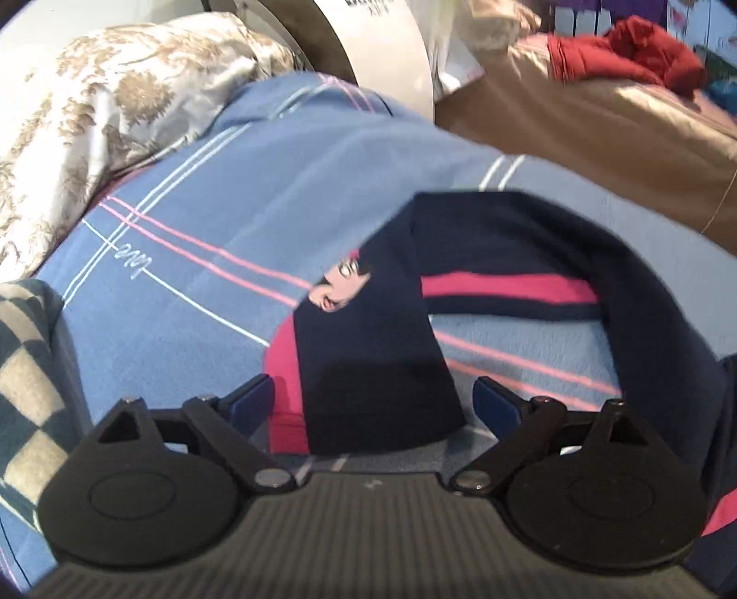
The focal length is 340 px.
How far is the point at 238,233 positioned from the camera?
9.61 inches

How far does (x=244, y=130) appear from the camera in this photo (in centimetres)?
34.2

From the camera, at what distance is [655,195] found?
0.660 meters

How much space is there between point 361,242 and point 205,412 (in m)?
0.164

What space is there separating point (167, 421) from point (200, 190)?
0.883 ft

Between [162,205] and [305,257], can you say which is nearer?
[305,257]

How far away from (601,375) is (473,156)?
0.685 ft

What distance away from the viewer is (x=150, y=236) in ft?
0.842

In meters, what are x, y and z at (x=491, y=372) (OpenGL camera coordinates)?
(0.061, -0.039, -0.167)

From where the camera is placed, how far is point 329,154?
0.954 ft

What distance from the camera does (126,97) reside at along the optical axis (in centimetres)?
27.4

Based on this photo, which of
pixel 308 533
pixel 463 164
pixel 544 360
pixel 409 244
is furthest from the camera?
pixel 463 164

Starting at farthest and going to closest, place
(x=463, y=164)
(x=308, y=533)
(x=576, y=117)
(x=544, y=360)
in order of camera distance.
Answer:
(x=576, y=117), (x=463, y=164), (x=544, y=360), (x=308, y=533)

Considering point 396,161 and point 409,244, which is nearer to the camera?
point 409,244

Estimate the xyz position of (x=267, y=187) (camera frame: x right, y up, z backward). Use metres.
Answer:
(-0.090, 0.093, -0.273)

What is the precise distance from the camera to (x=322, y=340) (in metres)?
0.182

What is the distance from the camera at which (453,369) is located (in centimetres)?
17.1

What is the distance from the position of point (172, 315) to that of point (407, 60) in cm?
70.3

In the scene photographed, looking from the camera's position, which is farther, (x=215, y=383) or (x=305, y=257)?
(x=305, y=257)

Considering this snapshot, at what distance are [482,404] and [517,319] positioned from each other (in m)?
0.077

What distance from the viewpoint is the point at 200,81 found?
0.329m

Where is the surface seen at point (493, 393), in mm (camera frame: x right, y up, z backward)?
(43, -34, -114)

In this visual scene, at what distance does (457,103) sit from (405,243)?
857 mm
